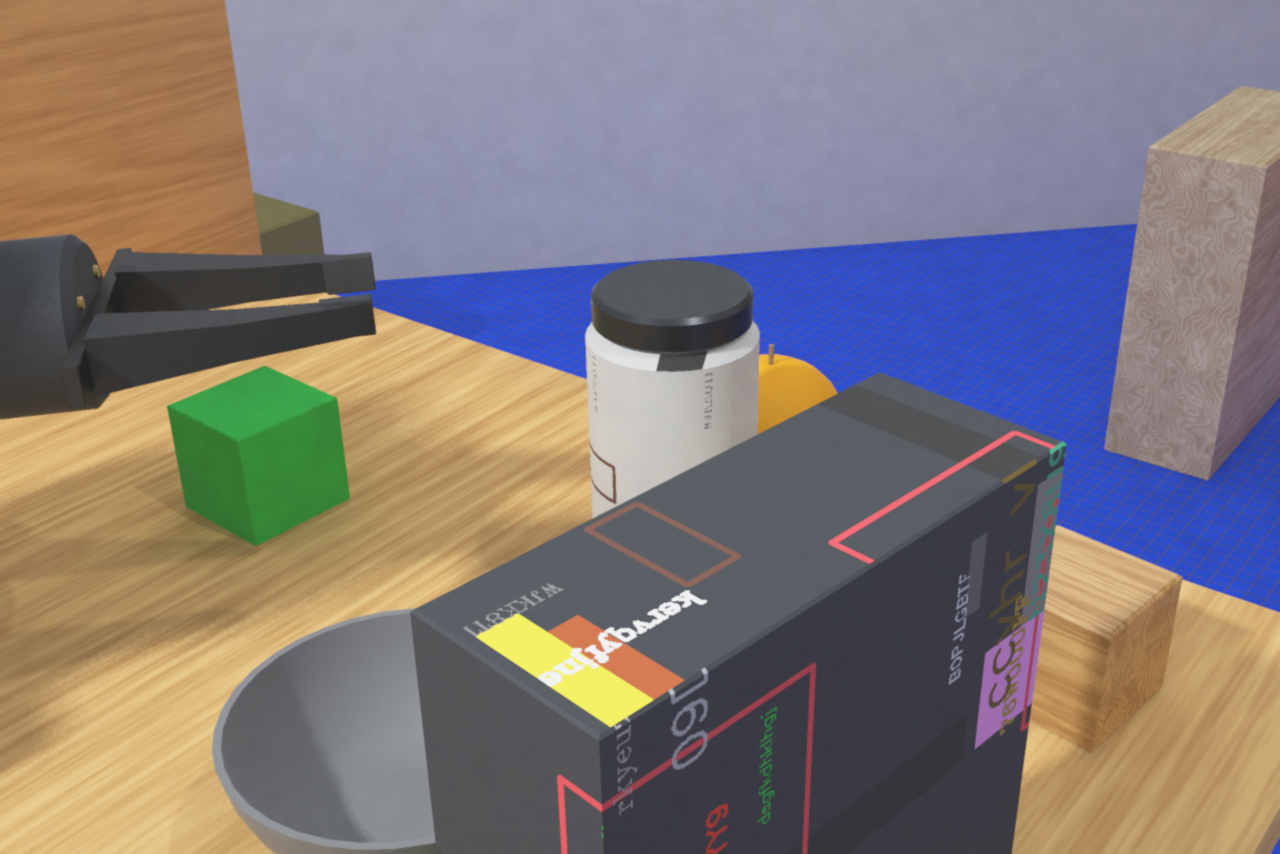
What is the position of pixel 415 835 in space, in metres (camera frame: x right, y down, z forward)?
(-0.080, 0.146, 0.530)

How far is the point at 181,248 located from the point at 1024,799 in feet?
2.207

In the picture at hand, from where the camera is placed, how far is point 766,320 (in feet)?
10.056

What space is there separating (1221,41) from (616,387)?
10.412 ft

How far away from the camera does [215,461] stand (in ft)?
2.308

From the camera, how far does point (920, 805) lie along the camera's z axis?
15.22 inches

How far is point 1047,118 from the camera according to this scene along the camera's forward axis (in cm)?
336.3

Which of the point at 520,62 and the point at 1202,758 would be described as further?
the point at 520,62

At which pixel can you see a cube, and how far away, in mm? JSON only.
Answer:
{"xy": [259, 453], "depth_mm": 693}

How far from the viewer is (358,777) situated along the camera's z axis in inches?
21.92

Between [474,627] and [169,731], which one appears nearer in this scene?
[474,627]

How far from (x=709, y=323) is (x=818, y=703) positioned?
0.258 metres

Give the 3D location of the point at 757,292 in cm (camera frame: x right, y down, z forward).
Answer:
(25.3, -29.0, 319.6)

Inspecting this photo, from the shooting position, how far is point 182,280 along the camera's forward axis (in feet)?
1.875

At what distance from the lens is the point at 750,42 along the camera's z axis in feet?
10.421

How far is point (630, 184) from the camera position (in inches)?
129.25

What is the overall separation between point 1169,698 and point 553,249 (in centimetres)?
280.6

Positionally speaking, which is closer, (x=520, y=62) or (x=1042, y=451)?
(x=1042, y=451)
